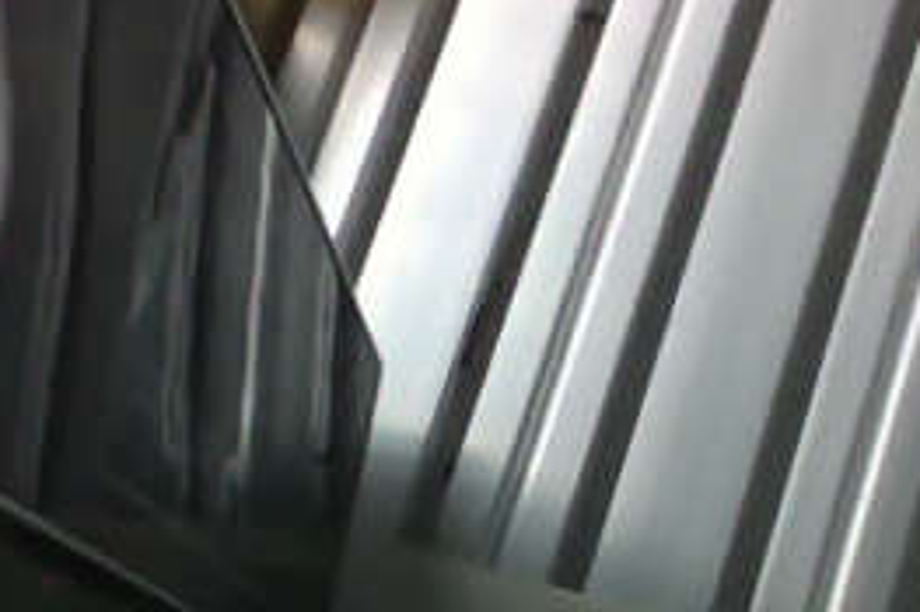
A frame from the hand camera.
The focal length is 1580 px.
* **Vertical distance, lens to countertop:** 15.2 inches
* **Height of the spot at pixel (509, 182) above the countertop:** 0.0 inches
